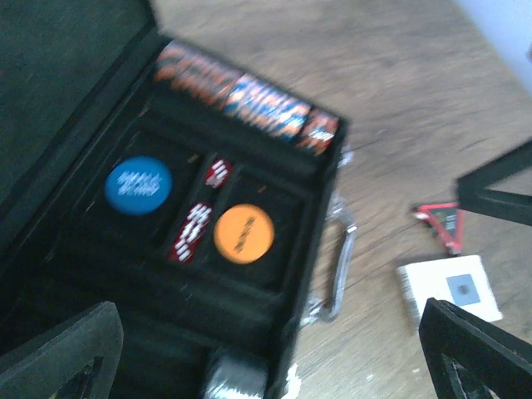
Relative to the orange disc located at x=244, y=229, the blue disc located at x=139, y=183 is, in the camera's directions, 8.6cm left, 3.9cm up and 1.3cm back.
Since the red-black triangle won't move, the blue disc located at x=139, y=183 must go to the right in the image to meet it.
